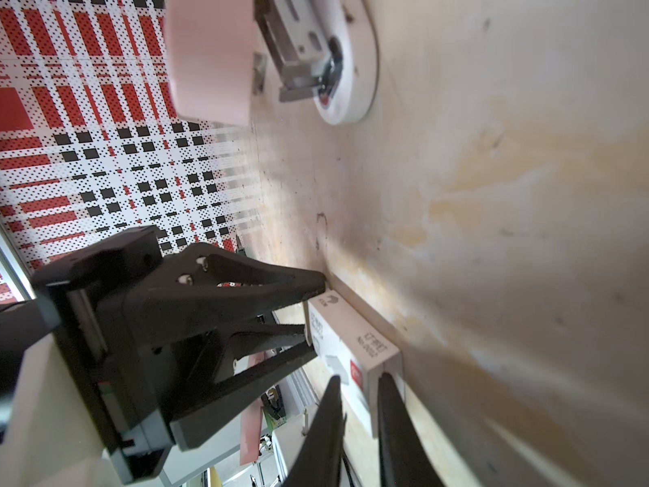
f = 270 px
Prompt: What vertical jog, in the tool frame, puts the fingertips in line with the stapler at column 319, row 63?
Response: 9.3 cm up

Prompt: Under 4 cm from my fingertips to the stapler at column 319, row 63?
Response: No

